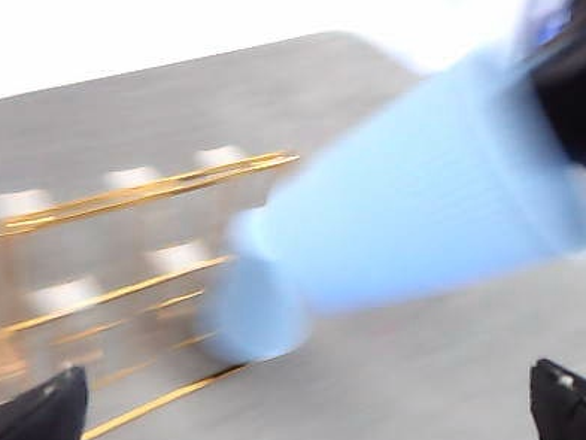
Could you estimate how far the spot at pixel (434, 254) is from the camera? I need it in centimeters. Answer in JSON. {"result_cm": 29.6}
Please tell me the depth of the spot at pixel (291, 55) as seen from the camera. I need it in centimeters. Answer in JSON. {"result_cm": 103.4}
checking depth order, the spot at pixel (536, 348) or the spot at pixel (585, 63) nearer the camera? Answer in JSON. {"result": "spot at pixel (585, 63)"}
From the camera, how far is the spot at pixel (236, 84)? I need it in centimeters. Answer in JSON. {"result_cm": 94.5}
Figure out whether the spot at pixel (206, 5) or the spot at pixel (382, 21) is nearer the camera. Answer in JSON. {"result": "spot at pixel (206, 5)"}
